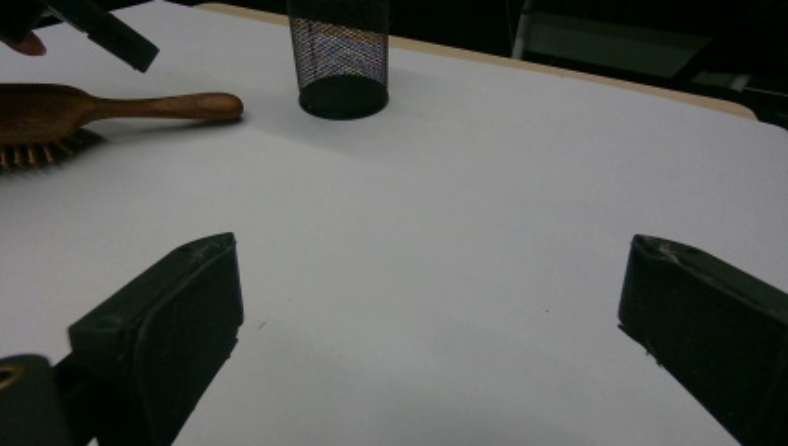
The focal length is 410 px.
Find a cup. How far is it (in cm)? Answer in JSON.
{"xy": [337, 26], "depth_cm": 29.8}
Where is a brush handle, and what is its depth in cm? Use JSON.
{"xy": [203, 106], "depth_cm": 32.1}
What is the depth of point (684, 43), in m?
1.440
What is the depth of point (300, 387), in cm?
17.4
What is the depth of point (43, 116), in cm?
27.5
